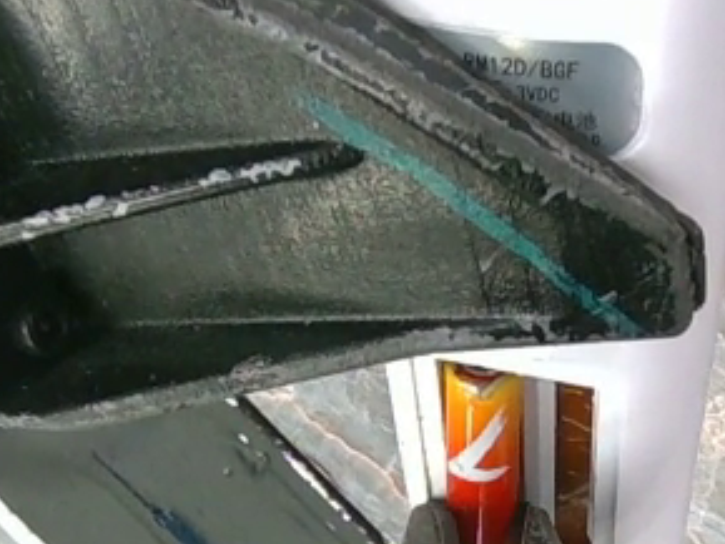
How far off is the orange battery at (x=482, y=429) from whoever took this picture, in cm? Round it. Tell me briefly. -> About 13 centimeters from the camera.
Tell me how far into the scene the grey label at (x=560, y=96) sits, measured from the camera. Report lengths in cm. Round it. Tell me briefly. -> That's 9 centimeters.
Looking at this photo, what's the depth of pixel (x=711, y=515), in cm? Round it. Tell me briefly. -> The depth is 27 centimeters.
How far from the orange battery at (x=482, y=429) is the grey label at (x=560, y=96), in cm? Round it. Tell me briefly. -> roughly 5 centimeters
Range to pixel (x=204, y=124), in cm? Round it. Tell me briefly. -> Roughly 10 centimeters.
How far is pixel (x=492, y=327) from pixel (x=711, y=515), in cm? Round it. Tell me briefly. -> They're about 20 centimeters apart.
